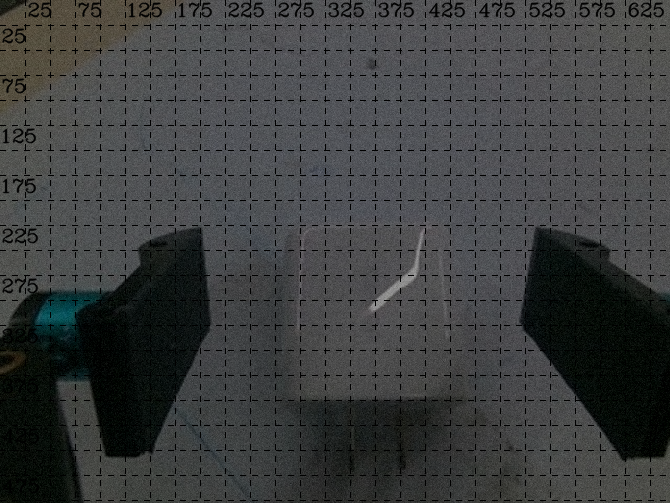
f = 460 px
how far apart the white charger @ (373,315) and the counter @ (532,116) 11.4 cm
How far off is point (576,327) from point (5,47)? 25.1 cm
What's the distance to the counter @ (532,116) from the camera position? 17.9 cm
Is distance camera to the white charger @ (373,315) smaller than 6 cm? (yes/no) no
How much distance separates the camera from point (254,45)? 19.8 cm
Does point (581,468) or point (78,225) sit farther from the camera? point (78,225)
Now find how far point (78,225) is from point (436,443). 14.0 cm
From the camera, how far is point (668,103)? 18.1 cm
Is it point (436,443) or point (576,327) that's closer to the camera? point (576,327)
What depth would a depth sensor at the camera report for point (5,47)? 20.2 cm
